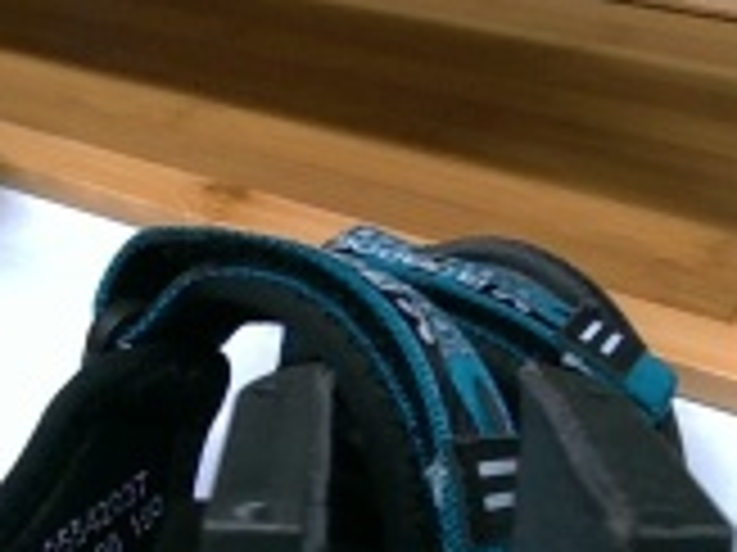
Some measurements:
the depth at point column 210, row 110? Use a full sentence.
The camera is separated from point column 210, row 110 by 33.9 centimetres.
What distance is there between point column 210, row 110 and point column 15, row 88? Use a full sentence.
Going straight from point column 210, row 110 to point column 15, row 88 covers 7.6 centimetres.
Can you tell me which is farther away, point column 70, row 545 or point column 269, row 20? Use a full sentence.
Given point column 70, row 545 and point column 269, row 20, the farther one from the lens is point column 269, row 20.
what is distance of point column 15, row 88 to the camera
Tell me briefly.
The scene depth at point column 15, row 88 is 35.7 centimetres.
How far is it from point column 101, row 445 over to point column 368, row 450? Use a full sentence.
A string stretched from point column 101, row 445 to point column 368, row 450 would measure 3.5 centimetres.
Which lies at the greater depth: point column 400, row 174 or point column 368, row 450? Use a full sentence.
Seen from the camera, of point column 400, row 174 and point column 368, row 450 the further one is point column 400, row 174.
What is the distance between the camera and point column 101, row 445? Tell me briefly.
The depth of point column 101, row 445 is 11.3 centimetres.
